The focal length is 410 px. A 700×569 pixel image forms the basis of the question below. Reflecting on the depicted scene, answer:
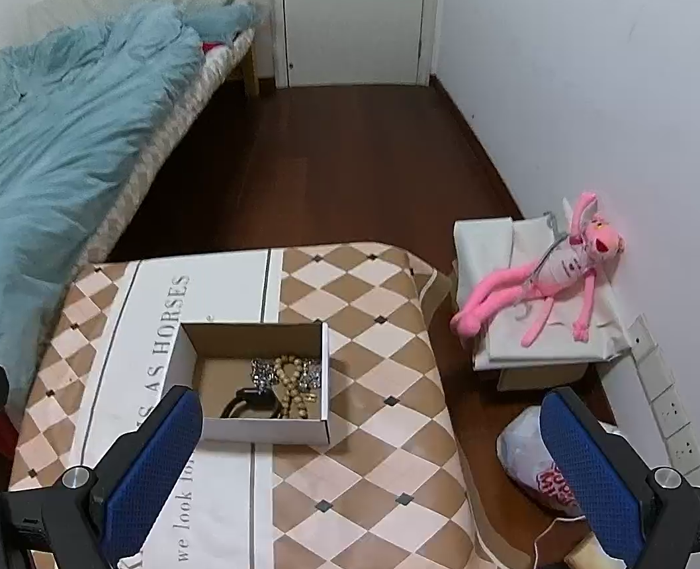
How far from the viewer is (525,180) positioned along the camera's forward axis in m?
1.251

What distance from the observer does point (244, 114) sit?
203.5 centimetres

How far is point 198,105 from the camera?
1.197m

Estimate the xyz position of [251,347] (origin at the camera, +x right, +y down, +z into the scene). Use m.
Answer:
(-0.122, 0.078, 0.490)

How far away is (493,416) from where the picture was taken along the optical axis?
89.1 cm

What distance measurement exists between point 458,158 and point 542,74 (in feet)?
2.327

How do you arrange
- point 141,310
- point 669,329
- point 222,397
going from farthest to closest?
1. point 669,329
2. point 141,310
3. point 222,397

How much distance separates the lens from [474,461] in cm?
82.4

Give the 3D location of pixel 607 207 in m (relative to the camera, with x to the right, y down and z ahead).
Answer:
(0.595, -0.177, 0.801)

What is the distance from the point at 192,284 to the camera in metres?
0.594

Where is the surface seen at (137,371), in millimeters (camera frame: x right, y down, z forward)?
(-286, 118, 488)

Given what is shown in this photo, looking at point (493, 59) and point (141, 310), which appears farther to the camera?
point (493, 59)

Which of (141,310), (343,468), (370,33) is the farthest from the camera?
(370,33)

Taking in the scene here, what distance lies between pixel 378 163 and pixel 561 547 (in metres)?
1.510

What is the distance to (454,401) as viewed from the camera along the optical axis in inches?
36.48

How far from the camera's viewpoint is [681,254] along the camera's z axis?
0.566 metres

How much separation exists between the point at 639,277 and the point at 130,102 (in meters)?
1.245

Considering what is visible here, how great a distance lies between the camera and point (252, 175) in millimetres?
1607

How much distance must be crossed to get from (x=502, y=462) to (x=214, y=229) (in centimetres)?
115.5

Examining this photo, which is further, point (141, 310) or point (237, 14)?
point (237, 14)

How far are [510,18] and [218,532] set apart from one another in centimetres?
158.5

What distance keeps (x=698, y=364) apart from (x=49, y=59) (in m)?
2.473

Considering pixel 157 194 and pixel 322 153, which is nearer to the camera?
pixel 157 194
